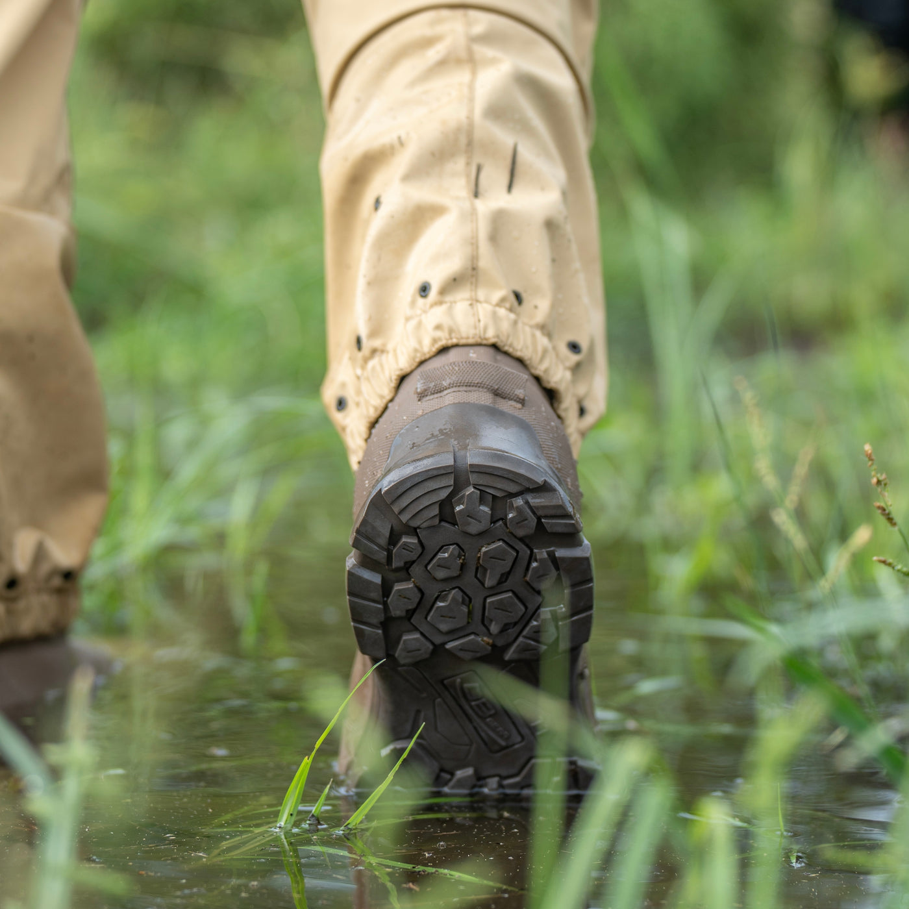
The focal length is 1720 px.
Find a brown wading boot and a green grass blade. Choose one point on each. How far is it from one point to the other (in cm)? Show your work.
Brown wading boot: at (466, 572), depth: about 65.8 cm
Green grass blade: at (307, 763), depth: about 61.7 cm
Gap across the image: about 8.7 cm
Depth gap = 65.8 - 61.7 = 4.1 cm
Total distance = sqrt(gap across the image^2 + depth gap^2) = sqrt(8.7^2 + 4.1^2) = 9.6 cm
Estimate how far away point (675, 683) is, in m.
0.86
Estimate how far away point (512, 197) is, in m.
0.75
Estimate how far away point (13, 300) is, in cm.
79.3
